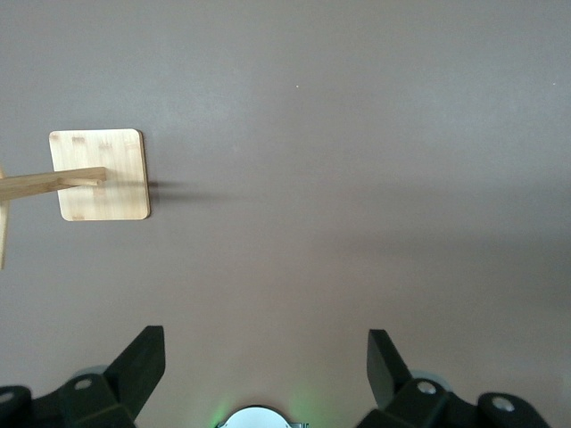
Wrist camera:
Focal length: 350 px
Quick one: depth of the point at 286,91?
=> Roughly 0.586 m.
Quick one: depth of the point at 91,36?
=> Roughly 0.570 m.
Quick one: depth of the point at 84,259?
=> Roughly 0.653 m.
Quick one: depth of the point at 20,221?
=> Roughly 0.639 m.
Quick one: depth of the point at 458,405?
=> Roughly 0.106 m.
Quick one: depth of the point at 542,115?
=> Roughly 0.591 m.
